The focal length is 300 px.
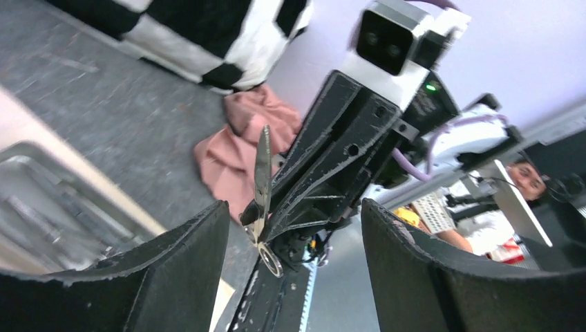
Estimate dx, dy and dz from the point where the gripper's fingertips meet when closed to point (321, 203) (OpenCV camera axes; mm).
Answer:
(20, 9, 78)

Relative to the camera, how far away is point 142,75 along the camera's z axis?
497 millimetres

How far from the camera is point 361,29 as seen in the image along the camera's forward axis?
8.20 inches

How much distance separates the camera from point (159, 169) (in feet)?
1.405

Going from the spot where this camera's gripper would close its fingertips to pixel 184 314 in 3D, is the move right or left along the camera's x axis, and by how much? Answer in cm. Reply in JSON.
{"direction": "left", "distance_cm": 3.2}

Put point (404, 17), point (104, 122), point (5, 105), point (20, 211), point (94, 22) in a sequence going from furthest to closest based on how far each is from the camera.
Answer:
point (94, 22)
point (104, 122)
point (5, 105)
point (20, 211)
point (404, 17)

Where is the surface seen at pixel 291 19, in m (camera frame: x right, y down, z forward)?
(-0.013, -0.303, 0.613)

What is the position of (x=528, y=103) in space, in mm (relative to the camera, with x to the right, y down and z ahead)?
(546, -150, 698)

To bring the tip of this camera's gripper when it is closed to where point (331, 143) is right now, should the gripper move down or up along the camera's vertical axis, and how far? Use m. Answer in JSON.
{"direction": "up", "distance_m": 0.035}

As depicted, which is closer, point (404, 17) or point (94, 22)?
point (404, 17)

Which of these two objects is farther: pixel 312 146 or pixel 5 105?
pixel 5 105

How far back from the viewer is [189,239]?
0.093 metres

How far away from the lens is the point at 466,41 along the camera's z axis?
65.3 centimetres

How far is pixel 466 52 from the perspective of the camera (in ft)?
2.179

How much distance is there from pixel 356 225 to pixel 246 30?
58.6 cm

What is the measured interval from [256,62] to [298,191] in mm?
487

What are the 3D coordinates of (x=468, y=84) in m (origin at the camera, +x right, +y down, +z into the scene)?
(0.401, -0.194, 0.698)

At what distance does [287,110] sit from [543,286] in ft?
2.263

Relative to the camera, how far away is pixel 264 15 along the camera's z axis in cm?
53.5

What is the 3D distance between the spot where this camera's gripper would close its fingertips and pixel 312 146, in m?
0.061

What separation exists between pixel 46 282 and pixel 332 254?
0.665 metres

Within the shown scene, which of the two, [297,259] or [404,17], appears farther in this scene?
[297,259]

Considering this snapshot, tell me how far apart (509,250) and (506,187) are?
7.293ft

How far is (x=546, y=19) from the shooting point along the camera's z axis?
609mm

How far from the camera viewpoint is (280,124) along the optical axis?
2.254ft

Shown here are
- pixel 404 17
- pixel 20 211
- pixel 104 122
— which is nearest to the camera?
pixel 404 17

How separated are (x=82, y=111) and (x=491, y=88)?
2.633 feet
